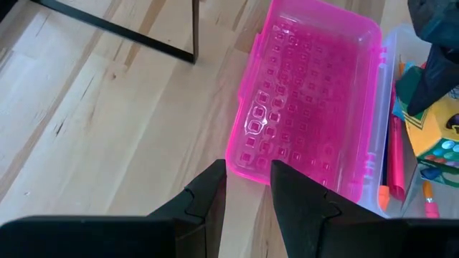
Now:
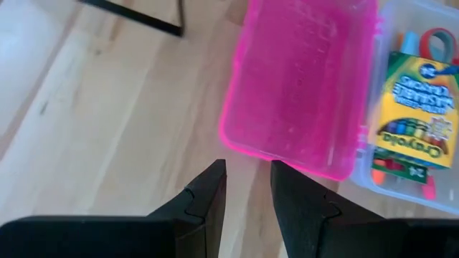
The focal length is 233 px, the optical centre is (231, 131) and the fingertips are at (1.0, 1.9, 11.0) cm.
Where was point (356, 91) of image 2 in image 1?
[362, 119]
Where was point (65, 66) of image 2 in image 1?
[82, 88]
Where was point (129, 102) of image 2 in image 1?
[141, 125]
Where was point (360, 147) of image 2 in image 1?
[367, 173]
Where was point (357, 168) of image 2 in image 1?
[365, 194]
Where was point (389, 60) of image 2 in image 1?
[393, 89]
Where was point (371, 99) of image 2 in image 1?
[378, 127]
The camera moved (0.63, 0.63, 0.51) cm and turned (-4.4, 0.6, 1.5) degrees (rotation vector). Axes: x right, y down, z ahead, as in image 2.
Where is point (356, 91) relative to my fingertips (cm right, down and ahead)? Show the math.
Same point in image 1: (362, 119)
Lens distortion: small
Without the rotation = (362, 119) rotated by (4.4, -0.6, -1.5) degrees = (359, 98)
Shift in y = 98 - 91 = 7 px, too small to triangulate
Depth by eye ≈ 24.4 cm
Right of the camera = (x - centre x) * depth / focal length = (356 - 231) * 24.4 / 233 = 13.1 cm
Down from the camera = (y - centre y) * depth / focal length = (91 - 131) * 24.4 / 233 = -4.2 cm
From the fingertips = (right, down, depth) - fingertips = (13.1, -4.2, 24.4) - (1.0, 1.9, 11.0) = (12.1, -6.1, 13.4) cm
Would closing now pinch that exact spot? no
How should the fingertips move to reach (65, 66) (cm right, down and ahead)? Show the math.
Same point in image 1: (82, 88)
Lens distortion: small
Without the rotation = (82, 88) rotated by (4.4, -0.6, -1.5) degrees = (75, 73)
Shift in x = 75 - 65 = 10 px
Pixels from centre = 75 - 231 = -156 px
Depth = (focal length * move right - pixels from centre * move ahead) / shift = (233 * 0.63 - (-156) * 0.51) / 10 = (146.79 - (-79.56)) / 10 = 226.35 / 10 = 22.6 cm
Right of the camera ≈ -16.3 cm
Down from the camera ≈ -6.4 cm
From the fingertips = (right, down, depth) - fingertips = (-16.3, -6.4, 22.6) - (1.0, 1.9, 11.0) = (-17.3, -8.3, 11.6) cm
Would closing now pinch that exact spot? no
